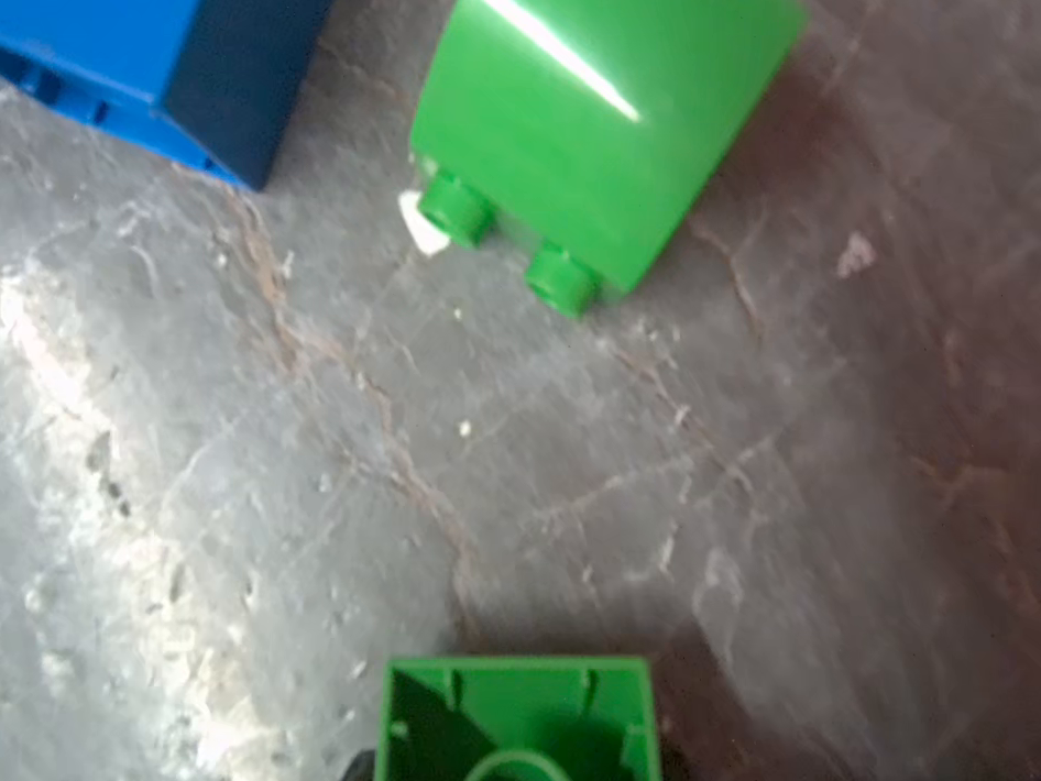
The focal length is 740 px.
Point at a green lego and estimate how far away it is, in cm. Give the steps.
Location: (614, 41)
Edges: (454, 9), (711, 174)
Apparent size = √((711 − 454)² + (174 − 9)²) = 305 px
Real size ≈ 3.1 cm
Depth = focal length × real size / apparent size = 740 × 3.1 / 305 = 7.5 cm
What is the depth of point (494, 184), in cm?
8.7
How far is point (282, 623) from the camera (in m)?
0.102
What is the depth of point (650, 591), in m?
0.103
